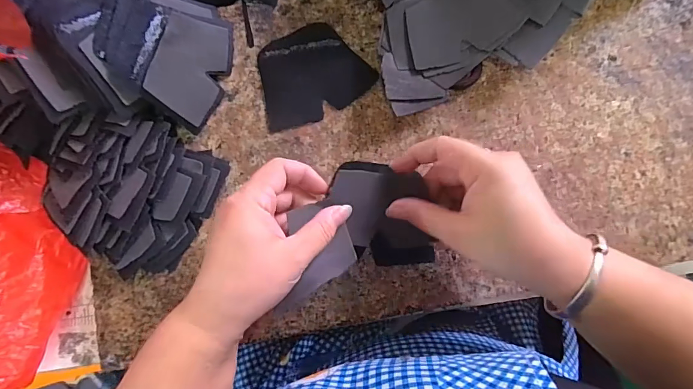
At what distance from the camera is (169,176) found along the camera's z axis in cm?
30.7

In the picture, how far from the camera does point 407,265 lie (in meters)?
0.311

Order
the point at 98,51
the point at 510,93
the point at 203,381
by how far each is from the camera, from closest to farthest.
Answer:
the point at 203,381, the point at 98,51, the point at 510,93

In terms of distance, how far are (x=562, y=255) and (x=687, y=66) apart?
23.8 centimetres

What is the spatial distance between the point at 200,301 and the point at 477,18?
0.299 m

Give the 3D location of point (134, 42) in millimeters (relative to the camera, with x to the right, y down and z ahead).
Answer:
(-161, -116, 289)

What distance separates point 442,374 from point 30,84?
0.340 metres

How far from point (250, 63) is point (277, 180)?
0.140 m

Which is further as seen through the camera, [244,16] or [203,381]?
[244,16]

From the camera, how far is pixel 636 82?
322 mm

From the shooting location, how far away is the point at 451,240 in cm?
25.0

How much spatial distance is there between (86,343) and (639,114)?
0.525 m

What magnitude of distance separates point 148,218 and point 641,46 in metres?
0.436

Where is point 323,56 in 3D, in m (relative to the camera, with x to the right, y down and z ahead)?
(-0.020, -0.121, 0.331)

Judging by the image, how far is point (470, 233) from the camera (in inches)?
9.52

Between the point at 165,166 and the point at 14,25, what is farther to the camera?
the point at 165,166

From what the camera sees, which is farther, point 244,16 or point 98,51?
point 244,16

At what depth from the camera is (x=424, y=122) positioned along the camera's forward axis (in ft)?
1.073

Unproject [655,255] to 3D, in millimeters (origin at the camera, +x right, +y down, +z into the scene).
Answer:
(247, 49, 304)

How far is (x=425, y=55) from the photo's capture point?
0.310 metres

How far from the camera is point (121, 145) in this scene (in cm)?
30.3

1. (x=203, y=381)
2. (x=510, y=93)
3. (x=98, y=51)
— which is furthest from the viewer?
(x=510, y=93)

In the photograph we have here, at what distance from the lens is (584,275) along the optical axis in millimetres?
223
